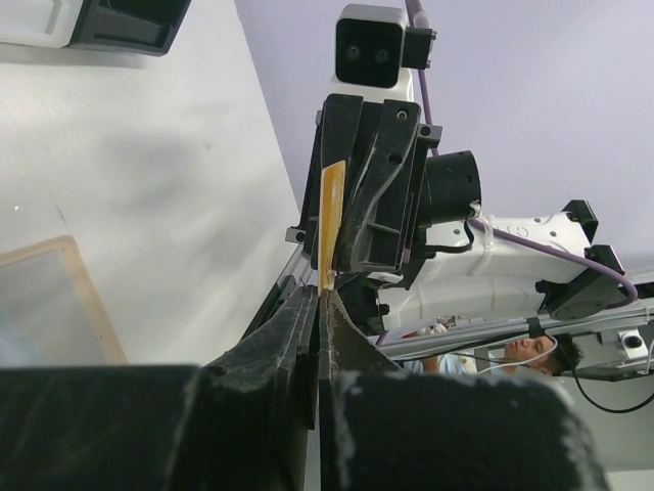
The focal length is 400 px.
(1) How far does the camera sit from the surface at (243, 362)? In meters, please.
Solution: 0.078
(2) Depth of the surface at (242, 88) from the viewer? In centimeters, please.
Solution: 60.7
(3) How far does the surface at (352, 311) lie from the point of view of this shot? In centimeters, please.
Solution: 49.4
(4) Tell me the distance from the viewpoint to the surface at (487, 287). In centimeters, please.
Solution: 46.9
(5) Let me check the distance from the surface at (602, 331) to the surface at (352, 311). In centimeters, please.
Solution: 53.2
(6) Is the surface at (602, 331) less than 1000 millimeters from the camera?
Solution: yes
